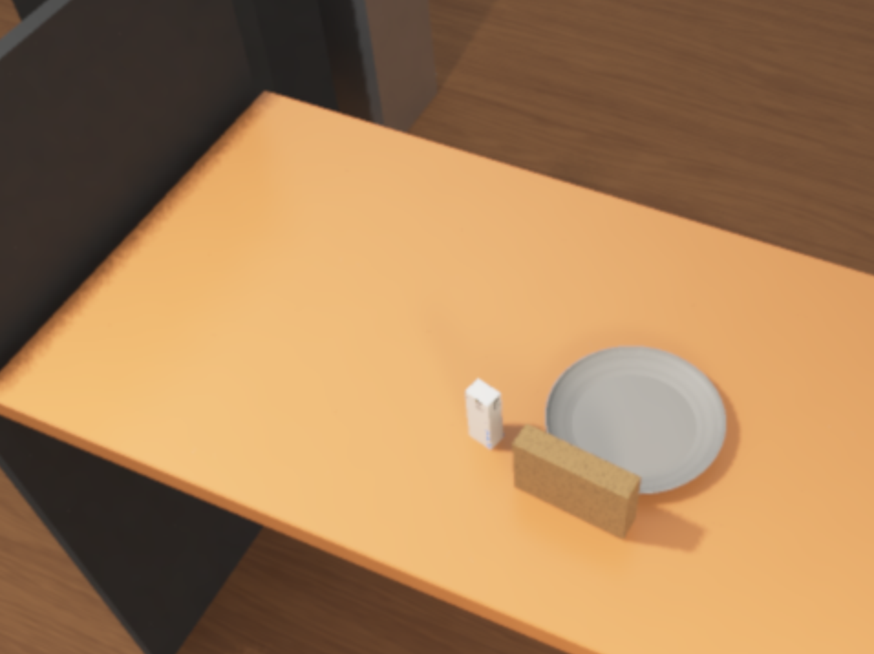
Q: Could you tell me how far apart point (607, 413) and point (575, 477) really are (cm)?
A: ~13.5 centimetres
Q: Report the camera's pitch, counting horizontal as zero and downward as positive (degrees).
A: ~49°
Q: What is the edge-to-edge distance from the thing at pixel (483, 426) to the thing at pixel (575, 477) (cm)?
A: ~4.0 centimetres
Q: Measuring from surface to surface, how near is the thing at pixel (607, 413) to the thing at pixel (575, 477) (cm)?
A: ~0.6 centimetres
